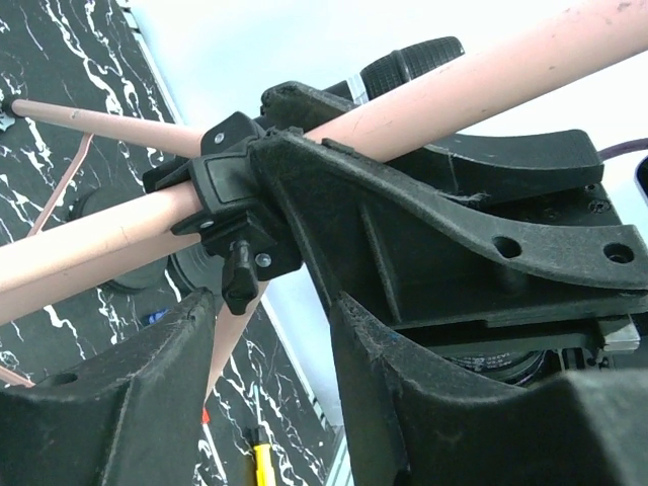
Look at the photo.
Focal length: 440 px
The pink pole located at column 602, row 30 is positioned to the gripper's right.
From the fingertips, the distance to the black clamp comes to 3.0 cm.
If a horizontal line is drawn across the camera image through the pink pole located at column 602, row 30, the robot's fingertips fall below it.
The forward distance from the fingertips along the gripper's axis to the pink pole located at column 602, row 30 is 1.9 cm.
